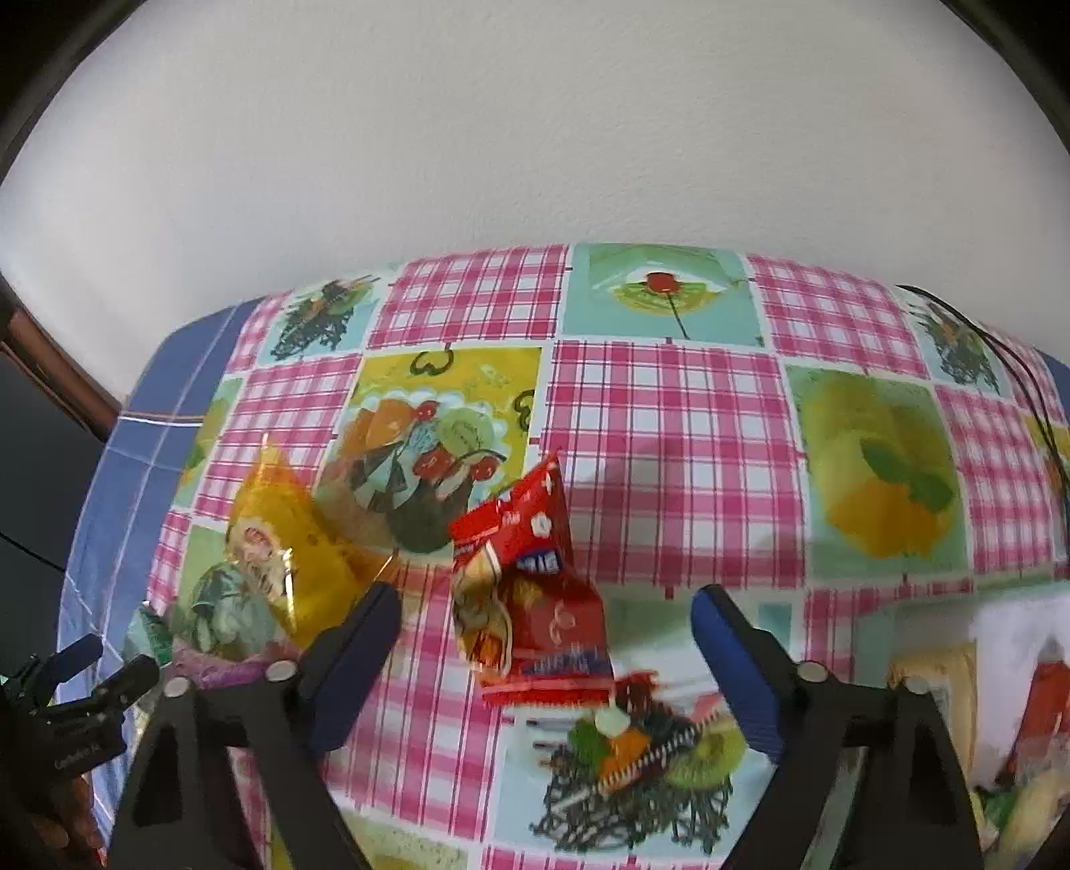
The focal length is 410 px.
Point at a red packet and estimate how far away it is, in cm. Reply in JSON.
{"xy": [529, 624], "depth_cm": 11.8}
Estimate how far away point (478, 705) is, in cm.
14.9
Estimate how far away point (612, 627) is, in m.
0.156
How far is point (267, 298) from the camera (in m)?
0.316
